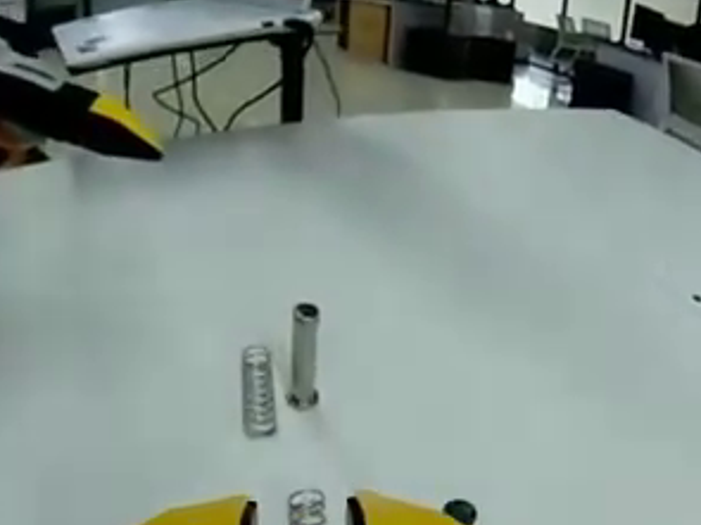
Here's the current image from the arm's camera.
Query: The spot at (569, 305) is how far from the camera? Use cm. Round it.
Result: 34
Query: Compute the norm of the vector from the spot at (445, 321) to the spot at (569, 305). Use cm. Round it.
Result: 10
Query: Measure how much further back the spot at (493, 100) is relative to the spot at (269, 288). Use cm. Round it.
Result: 407
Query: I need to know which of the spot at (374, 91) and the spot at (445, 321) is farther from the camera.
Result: spot at (374, 91)
